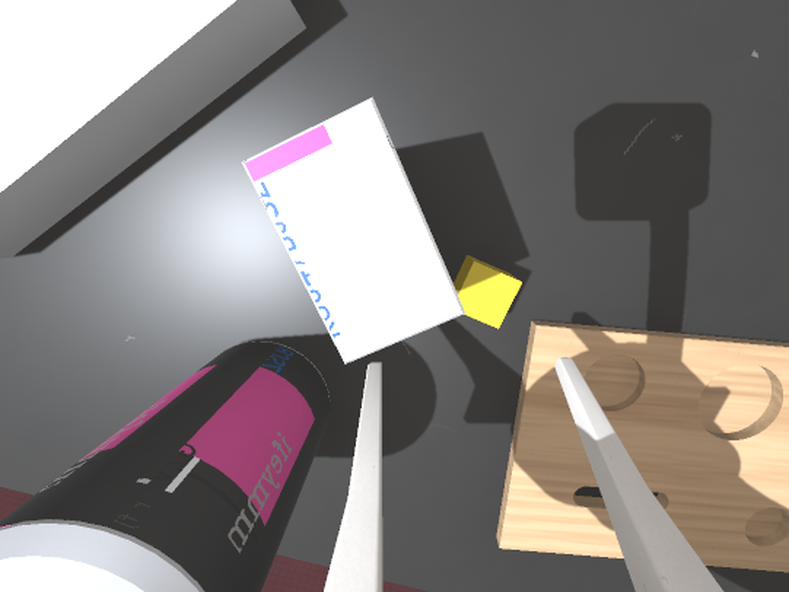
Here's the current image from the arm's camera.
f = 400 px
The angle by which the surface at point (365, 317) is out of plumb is 90 degrees.
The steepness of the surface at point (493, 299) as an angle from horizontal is 0 degrees.
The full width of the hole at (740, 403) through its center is 4 centimeters.
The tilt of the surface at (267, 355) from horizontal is 90 degrees.
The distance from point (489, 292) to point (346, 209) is 9 centimeters.
